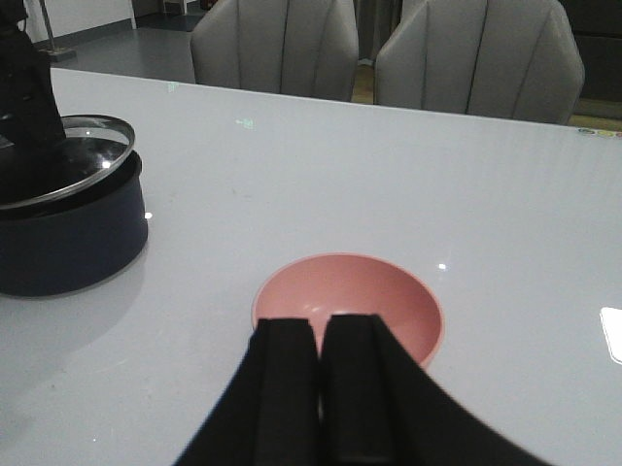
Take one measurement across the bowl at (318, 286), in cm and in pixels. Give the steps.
Actual span ≈ 13.3 cm
Opposite edges: (259, 288), (442, 319)
Span in pixels = √((442 − 259)² + (319 − 288)²) = 186 px
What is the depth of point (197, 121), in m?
0.80
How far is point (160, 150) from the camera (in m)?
0.70
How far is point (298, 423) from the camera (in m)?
0.07
